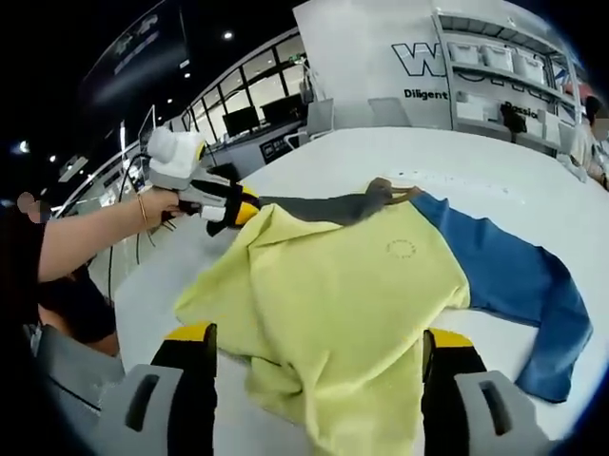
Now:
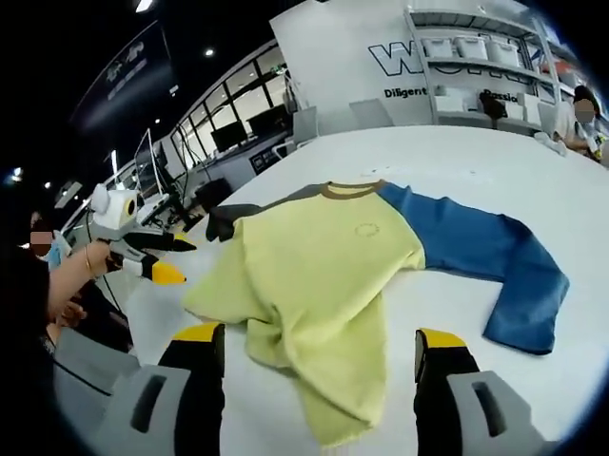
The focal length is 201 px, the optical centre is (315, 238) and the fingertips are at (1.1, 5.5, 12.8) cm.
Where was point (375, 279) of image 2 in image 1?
[416, 319]
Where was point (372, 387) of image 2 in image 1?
[399, 446]
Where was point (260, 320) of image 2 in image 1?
[268, 361]
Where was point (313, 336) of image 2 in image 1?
[337, 390]
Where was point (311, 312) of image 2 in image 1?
[337, 355]
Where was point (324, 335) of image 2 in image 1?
[350, 387]
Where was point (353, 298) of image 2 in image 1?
[389, 342]
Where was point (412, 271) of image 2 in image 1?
[455, 310]
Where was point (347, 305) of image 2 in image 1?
[382, 351]
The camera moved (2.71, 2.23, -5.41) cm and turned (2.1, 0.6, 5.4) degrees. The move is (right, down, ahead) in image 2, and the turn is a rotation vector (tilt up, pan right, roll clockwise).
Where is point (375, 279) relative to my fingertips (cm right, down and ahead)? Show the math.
Match in image 1: (416, 319)
Lens distortion: too large to triangulate
Depth by eye ≈ 19.5 cm
Right of the camera ≈ 6.1 cm
Down from the camera ≈ 4.2 cm
Offset = (right, down, depth) − fingertips = (6.1, 4.2, 19.5) − (1.1, 5.5, 12.8) = (5.0, -1.3, 6.7) cm
Would the fingertips close on that exact spot? no
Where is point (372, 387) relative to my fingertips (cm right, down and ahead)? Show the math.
Match in image 1: (399, 446)
Lens distortion: too large to triangulate
Depth by eye ≈ 11.9 cm
Right of the camera ≈ 4.4 cm
Down from the camera ≈ 11.5 cm
Offset = (right, down, depth) − fingertips = (4.4, 11.5, 11.9) − (1.1, 5.5, 12.8) = (3.3, 6.0, -0.9) cm
Would the fingertips close on that exact spot? no
